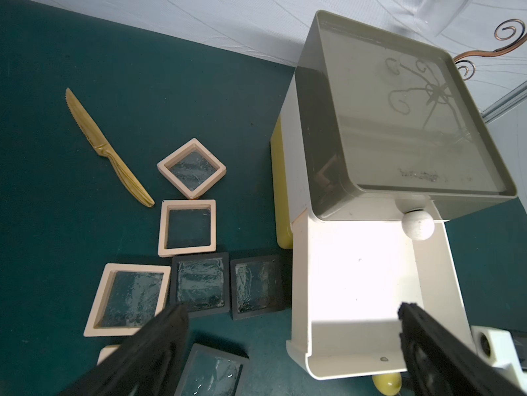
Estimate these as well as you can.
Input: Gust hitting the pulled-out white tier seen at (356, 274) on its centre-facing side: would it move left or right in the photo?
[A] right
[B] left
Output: A
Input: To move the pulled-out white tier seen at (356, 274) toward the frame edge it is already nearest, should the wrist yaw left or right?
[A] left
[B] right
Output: A
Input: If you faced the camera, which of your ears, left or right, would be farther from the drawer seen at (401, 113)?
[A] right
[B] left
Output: A
